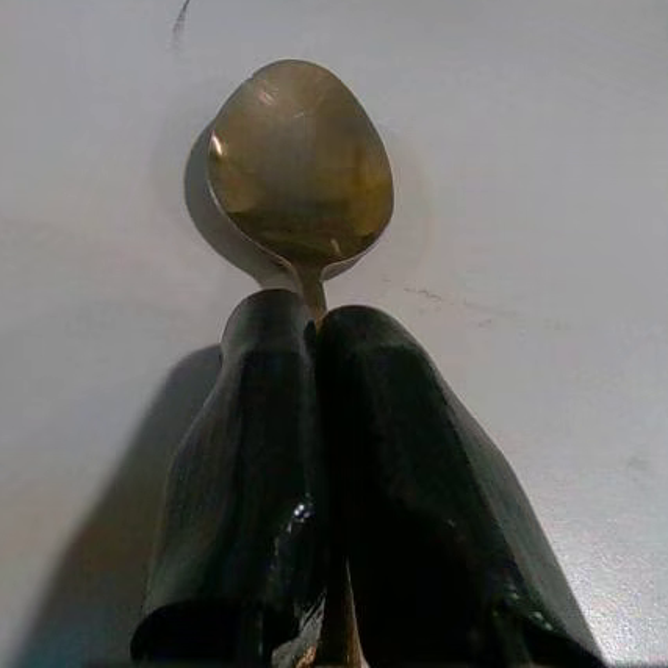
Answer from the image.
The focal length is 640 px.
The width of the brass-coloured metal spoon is 4.1 centimeters.
